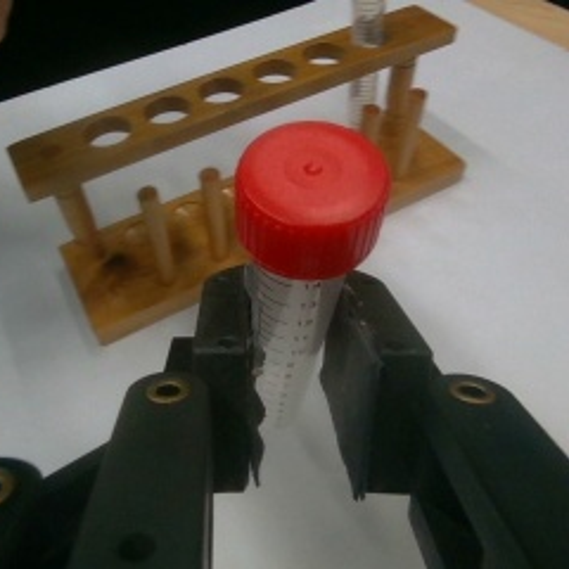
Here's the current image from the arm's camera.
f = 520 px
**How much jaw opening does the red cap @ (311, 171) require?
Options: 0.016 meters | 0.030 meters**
0.016 meters

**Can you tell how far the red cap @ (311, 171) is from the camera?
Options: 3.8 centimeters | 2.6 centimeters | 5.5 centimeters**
5.5 centimeters

